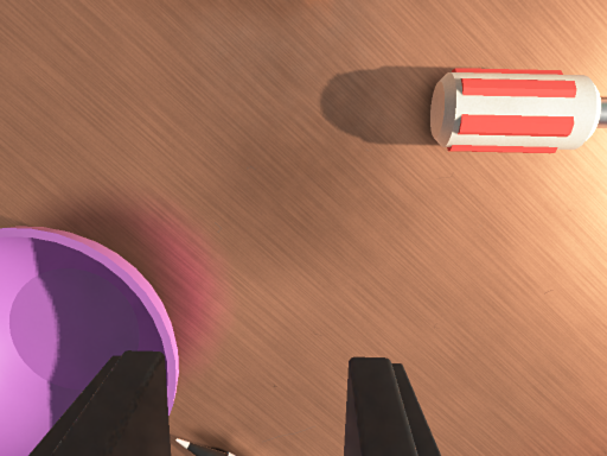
<question>Is pixel (x=522, y=94) or pixel (x=564, y=396) the nearer one?</question>
<answer>I'd say pixel (x=522, y=94).</answer>
<question>Along the viewing direction, how far away is pixel (x=69, y=373)?</question>
<answer>About 20.8 cm from the camera.</answer>
<question>Who's farther from the camera here, pixel (x=512, y=8) or the bowl seen at (x=66, y=327)?</question>
<answer>The bowl seen at (x=66, y=327) sits farther back.</answer>
